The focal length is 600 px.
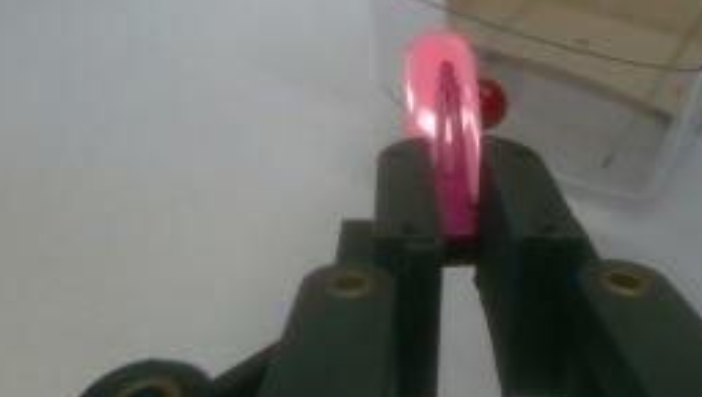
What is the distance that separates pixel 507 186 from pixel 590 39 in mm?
208

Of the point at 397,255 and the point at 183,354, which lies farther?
the point at 183,354

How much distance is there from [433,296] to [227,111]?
0.236 m

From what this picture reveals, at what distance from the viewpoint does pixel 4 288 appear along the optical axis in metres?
0.250

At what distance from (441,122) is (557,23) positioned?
0.189 metres

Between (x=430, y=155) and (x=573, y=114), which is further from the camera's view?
(x=573, y=114)

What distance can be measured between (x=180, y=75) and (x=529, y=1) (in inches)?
7.28

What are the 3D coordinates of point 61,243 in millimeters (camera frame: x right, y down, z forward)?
(-118, 18, 259)

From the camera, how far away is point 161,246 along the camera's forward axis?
25.0cm

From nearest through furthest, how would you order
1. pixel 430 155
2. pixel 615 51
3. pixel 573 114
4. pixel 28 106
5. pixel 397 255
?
pixel 397 255
pixel 430 155
pixel 573 114
pixel 615 51
pixel 28 106

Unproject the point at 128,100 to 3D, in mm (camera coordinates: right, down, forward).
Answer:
(-113, -51, 312)

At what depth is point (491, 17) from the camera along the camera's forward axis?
11.06 inches

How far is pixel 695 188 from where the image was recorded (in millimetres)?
227

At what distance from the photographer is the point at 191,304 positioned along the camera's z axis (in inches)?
9.11

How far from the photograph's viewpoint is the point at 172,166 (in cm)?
27.7

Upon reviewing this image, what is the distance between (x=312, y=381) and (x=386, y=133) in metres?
0.218

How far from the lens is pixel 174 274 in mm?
241

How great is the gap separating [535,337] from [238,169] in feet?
0.685

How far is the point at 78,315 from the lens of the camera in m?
0.237

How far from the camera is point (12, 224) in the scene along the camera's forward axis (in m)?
0.270

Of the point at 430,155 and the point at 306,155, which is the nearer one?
the point at 430,155

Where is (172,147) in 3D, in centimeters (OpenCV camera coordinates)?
(-8.3, -2.4, 28.6)

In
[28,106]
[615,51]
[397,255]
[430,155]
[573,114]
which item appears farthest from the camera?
[28,106]
